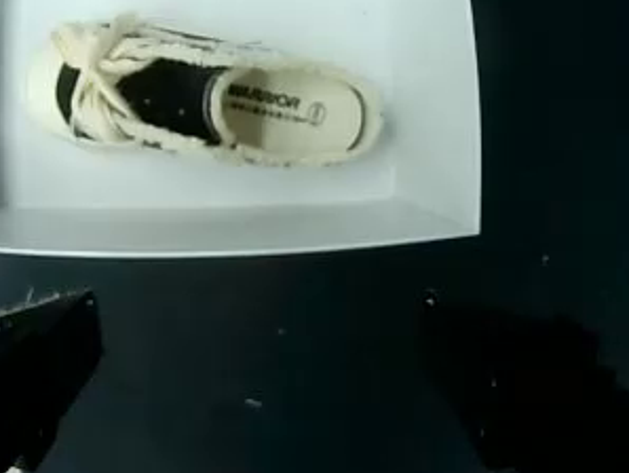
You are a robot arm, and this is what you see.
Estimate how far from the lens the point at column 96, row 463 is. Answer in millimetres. Looks like 379 millimetres.
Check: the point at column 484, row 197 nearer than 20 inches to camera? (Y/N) Y.
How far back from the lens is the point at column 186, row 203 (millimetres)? It's about 335 millimetres away.
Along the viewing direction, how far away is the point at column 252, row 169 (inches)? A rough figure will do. Looks like 13 inches.
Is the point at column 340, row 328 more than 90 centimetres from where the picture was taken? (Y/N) N.
